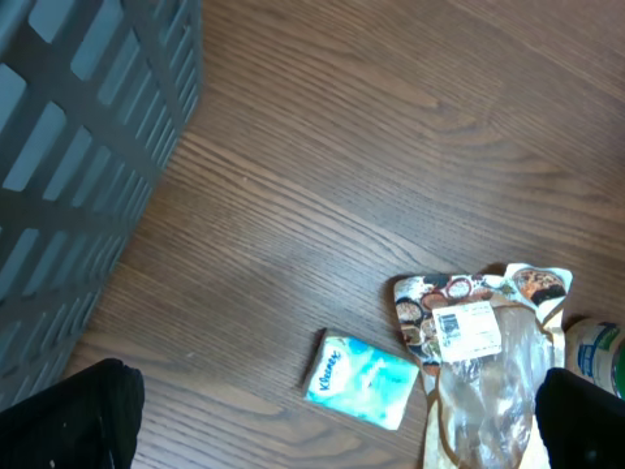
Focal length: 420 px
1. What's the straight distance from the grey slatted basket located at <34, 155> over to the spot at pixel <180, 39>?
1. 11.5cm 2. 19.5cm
1.
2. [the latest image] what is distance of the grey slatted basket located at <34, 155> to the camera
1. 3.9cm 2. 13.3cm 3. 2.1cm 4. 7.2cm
2.
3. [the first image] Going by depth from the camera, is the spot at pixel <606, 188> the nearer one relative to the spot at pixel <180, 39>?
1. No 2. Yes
1.
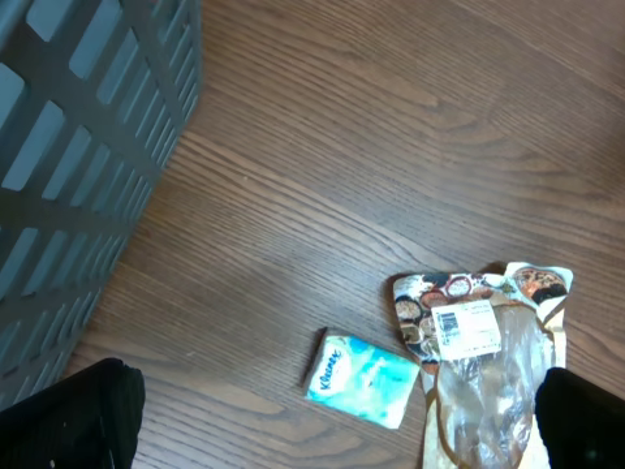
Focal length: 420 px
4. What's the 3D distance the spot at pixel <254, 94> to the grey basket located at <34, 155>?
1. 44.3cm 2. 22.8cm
2.
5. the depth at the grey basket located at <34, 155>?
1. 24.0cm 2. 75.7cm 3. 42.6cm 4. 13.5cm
4.
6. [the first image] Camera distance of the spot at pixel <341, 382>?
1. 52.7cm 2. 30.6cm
2.
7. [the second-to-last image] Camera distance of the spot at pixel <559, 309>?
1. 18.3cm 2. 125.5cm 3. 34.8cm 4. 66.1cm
3.
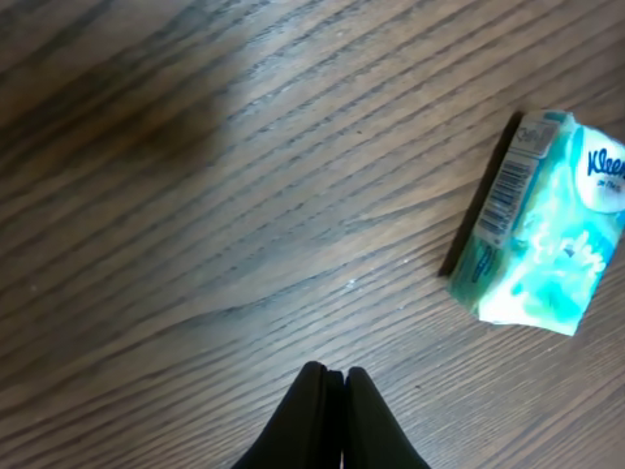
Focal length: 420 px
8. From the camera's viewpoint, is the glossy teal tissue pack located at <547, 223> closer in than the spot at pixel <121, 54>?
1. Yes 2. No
2.
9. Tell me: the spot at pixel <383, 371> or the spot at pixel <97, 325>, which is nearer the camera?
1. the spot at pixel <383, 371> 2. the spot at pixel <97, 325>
2.
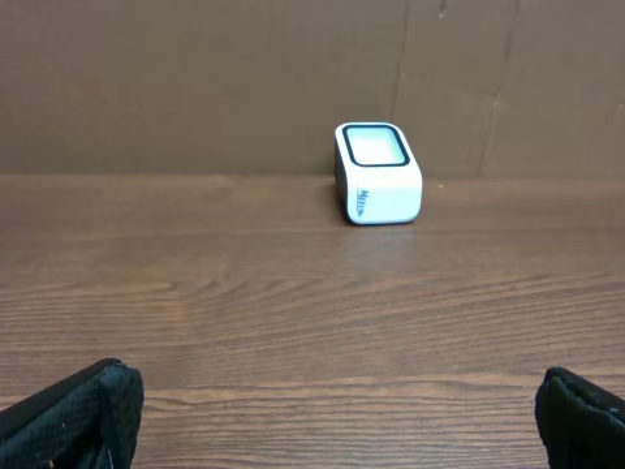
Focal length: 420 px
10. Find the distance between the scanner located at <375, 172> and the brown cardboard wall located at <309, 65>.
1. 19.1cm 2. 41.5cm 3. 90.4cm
1.
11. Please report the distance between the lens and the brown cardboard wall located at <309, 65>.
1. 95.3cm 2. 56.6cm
2.
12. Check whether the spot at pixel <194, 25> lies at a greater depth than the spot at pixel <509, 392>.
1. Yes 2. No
1.
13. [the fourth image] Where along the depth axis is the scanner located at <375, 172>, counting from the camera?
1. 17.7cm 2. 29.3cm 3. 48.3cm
3.
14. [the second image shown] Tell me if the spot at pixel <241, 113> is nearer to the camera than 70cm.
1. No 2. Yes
2.
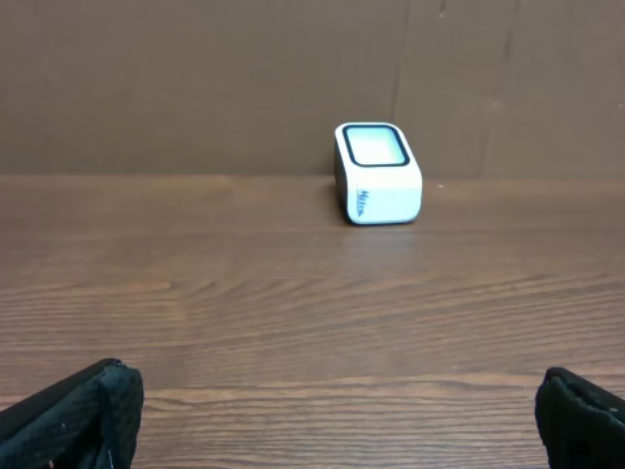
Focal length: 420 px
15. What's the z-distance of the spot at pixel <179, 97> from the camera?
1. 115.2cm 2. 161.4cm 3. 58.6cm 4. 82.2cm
3.
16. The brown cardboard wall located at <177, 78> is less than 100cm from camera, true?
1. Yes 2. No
1.
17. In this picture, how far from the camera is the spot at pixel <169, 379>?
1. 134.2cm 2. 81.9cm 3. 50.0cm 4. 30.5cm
4.
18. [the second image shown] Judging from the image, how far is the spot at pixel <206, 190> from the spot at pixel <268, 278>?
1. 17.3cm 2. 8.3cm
2.
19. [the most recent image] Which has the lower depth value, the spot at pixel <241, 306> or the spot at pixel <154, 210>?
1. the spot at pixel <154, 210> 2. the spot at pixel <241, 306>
2.
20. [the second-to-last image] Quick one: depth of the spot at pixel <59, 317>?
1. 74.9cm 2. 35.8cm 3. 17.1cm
2.
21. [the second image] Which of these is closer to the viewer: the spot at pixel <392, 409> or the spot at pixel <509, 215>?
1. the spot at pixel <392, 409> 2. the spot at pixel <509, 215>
1.
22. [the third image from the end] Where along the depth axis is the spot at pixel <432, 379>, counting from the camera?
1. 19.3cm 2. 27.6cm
1.
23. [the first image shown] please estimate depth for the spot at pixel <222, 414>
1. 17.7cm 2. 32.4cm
2.
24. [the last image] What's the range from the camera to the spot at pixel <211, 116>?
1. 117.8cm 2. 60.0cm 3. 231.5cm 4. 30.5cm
2.
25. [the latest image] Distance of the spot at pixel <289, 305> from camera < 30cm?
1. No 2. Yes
1.
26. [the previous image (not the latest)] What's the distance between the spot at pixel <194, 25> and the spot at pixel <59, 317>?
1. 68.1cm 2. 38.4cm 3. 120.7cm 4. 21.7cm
2.
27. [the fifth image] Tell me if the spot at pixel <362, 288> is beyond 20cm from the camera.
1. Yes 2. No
1.
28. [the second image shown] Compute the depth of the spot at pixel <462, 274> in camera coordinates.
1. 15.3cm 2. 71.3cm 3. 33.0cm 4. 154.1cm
3.
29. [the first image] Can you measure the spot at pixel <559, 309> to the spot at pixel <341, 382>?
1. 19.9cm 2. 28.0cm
1.
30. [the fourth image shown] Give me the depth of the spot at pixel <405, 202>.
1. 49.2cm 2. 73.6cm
1.
